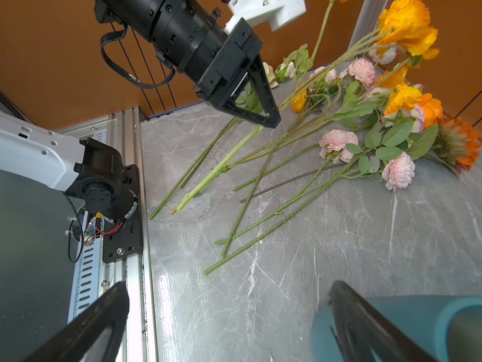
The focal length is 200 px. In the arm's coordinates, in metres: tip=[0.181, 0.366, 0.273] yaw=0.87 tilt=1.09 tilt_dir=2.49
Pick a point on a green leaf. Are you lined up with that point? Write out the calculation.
Green leaf: pixel (386, 154)
Where the gripper would land if lowered straight down: (242, 318)
Error right in the image ≈ 0.277 m
Error up in the image ≈ 0.230 m
Image right, in the arm's axes = (cos(yaw), sin(yaw)) = (cos(0.87), sin(0.87)) = (0.645, 0.764)
Image up, in the arm's axes = (-sin(yaw), cos(yaw)) = (-0.764, 0.645)
Move = error right × image right + error up × image up = 0.277 × (0.645, 0.764) + 0.230 × (-0.764, 0.645) = (0.003, 0.360) m
New position = tip + move = (0.181, 0.366) + (0.003, 0.360) = (0.184, 0.726) m
Length of the move = √(0.003² + 0.360²) = 0.360 m
Lined up (within 0.02 m)? 0.360 ≥ 0.02, so no
